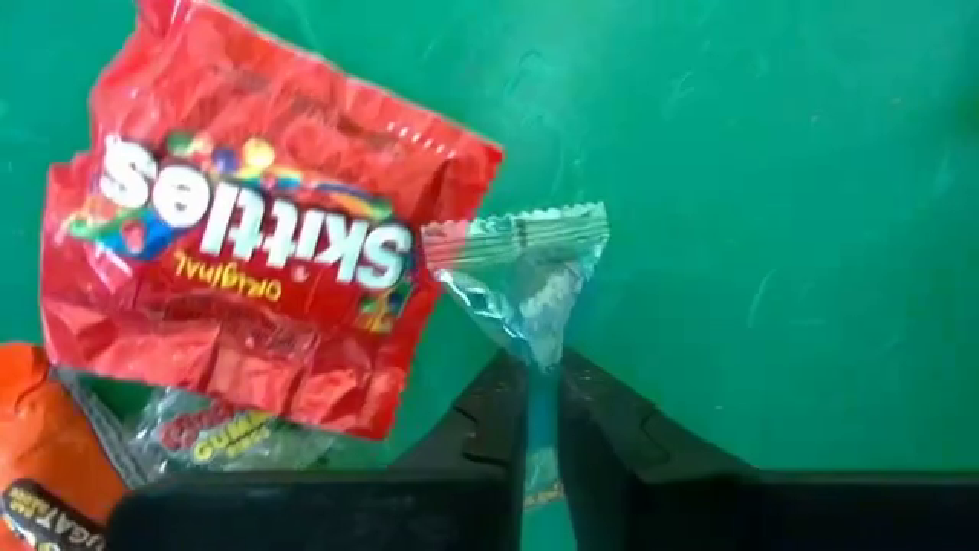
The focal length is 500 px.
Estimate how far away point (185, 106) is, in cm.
9.4
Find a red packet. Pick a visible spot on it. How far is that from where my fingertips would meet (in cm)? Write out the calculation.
Where the fingertips would meet: at (540, 367), depth ≈ 11.0 cm
Red packet: at (239, 290), depth ≈ 9.8 cm
Ahead = object depth − fingertip depth = 9.8 − 11.0 = -1.2 cm
Right of the fingertips ≈ -6.1 cm
Down from the fingertips ≈ -1.7 cm
Straight-line distance = √(ahead² + right² + down²) = √((-1.2)² + (-6.1)² + (-1.7)²) = 6.4 cm
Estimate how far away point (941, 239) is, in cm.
15.1
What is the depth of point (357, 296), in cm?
10.7
